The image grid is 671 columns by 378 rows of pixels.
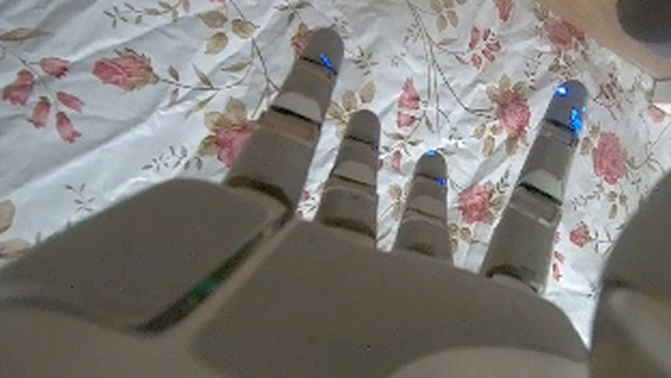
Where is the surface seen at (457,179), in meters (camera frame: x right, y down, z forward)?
(0.153, -0.011, 0.592)

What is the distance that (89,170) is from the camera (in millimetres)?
503

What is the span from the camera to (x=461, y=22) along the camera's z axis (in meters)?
0.583

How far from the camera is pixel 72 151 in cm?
49.6

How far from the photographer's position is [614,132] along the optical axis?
0.650 m

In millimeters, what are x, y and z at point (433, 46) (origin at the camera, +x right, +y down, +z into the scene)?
(120, -162, 573)

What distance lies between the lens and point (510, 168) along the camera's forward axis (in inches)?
23.79

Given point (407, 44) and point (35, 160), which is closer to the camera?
point (35, 160)

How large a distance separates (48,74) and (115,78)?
44 mm

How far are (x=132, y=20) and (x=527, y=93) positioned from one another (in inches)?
17.55

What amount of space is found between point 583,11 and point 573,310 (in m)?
0.392

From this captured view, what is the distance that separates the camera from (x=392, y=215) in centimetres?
57.7

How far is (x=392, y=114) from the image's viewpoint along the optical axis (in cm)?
56.6

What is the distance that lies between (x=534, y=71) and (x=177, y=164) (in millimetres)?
438

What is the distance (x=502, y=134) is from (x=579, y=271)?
0.218m

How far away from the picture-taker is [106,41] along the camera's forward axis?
0.494 meters

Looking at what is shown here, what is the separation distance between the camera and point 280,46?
0.541 m

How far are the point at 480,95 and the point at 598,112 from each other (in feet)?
0.691

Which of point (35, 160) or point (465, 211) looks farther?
point (465, 211)

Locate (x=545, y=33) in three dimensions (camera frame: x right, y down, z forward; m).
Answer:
(0.294, -0.205, 0.621)
